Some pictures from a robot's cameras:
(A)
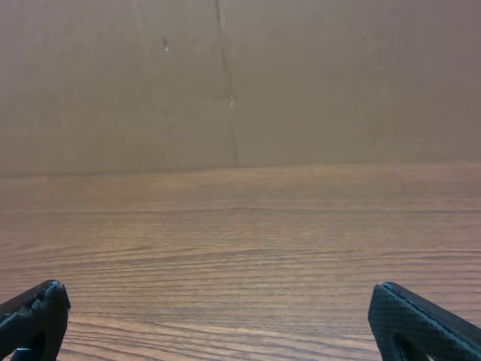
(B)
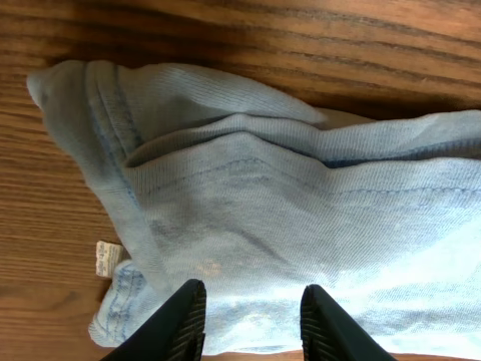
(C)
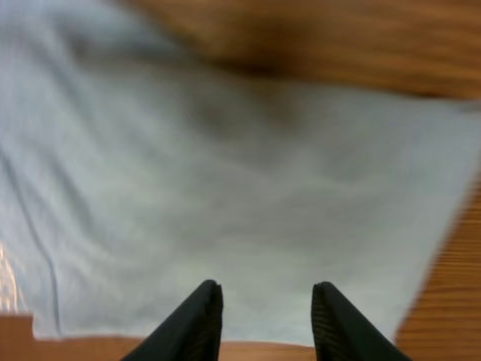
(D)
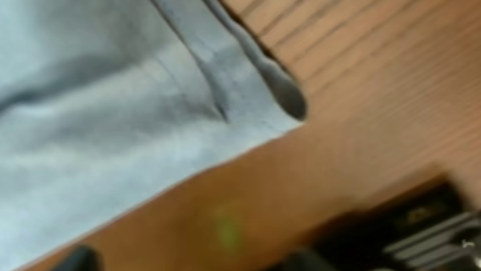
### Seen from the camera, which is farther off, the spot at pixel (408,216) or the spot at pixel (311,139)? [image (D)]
The spot at pixel (408,216).

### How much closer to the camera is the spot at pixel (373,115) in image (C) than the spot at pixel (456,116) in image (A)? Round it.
40 cm.

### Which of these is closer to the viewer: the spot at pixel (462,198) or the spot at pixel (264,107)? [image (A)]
The spot at pixel (462,198).

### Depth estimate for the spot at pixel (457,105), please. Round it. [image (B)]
11 cm.

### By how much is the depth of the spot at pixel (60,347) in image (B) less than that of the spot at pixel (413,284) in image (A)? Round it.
12 cm.

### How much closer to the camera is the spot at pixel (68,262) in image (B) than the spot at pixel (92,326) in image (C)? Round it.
6 cm.

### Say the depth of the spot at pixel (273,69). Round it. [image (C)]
14 cm.

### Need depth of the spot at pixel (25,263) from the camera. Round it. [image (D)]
24 cm.

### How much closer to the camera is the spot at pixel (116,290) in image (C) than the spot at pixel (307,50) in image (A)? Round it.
33 cm.

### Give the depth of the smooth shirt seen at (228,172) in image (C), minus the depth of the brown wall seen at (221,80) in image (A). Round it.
-41 cm.

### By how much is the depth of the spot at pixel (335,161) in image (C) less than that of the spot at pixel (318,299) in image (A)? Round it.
18 cm.

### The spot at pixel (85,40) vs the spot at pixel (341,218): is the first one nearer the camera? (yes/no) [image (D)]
Yes.

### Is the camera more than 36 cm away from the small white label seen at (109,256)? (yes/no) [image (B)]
No.

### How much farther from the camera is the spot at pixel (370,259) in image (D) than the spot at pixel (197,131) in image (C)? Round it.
12 cm.

